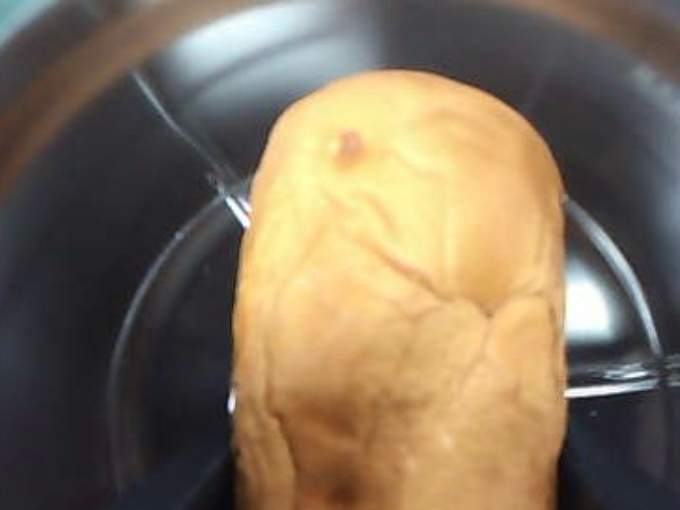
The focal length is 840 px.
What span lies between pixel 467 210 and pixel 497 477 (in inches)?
1.31

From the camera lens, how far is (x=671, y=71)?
0.12 metres

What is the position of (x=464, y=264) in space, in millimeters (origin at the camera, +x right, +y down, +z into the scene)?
(16, 1, 105)

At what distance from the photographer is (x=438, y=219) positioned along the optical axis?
106 mm

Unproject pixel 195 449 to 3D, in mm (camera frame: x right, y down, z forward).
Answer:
(-19, 25, 111)

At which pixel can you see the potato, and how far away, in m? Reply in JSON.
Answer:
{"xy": [395, 389], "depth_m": 0.102}

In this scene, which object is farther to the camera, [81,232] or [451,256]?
[81,232]

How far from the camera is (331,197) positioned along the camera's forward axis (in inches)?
4.32

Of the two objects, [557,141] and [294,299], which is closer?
[294,299]

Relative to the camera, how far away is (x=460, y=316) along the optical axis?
104mm

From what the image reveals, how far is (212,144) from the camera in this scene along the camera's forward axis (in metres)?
0.15

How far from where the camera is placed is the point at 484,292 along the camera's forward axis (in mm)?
105

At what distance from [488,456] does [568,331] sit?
7.0cm

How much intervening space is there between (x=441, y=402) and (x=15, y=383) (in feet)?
0.25

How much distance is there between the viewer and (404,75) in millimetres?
118

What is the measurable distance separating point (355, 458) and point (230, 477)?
16 millimetres

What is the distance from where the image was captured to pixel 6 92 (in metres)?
0.12
